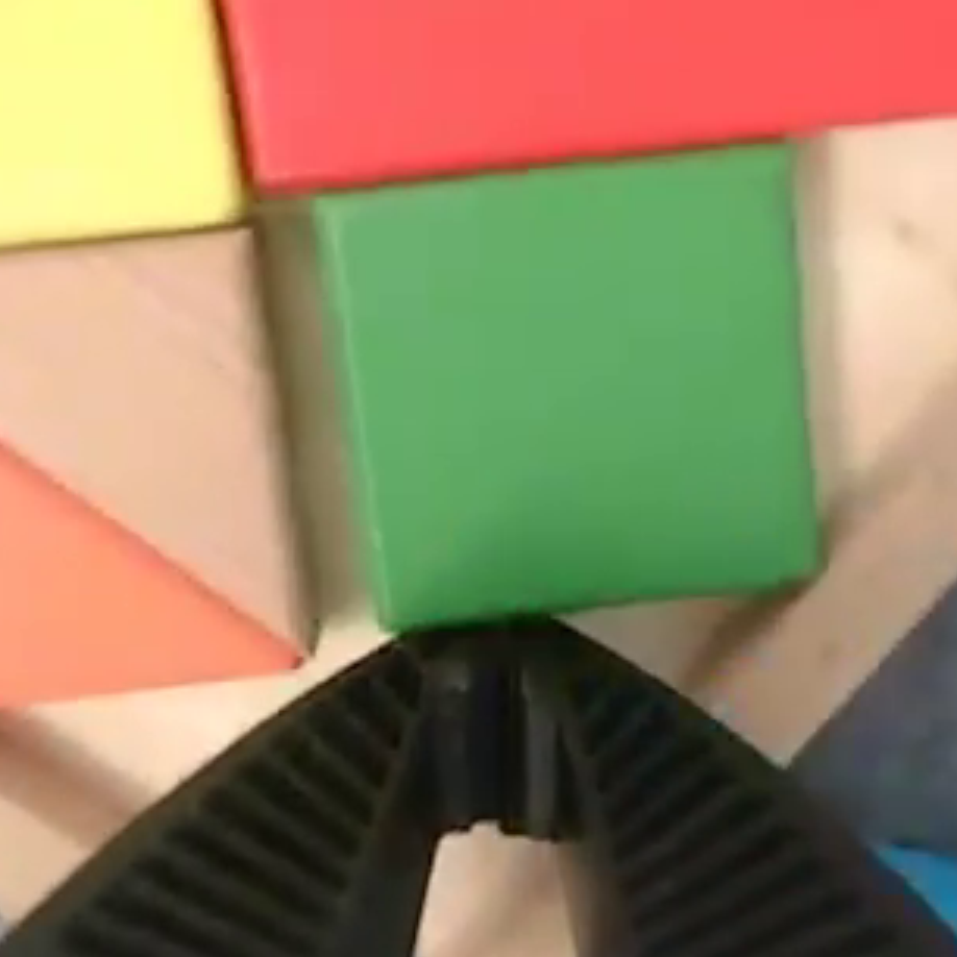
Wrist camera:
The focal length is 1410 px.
Q1. Test: the green square width greater than 2 centimeters? (Y/N)
A1. Y

Q2. Along the viewing direction, how far away is the green square? Tell me briefly.
A2. From the lens, the green square is about 10.9 centimeters away.

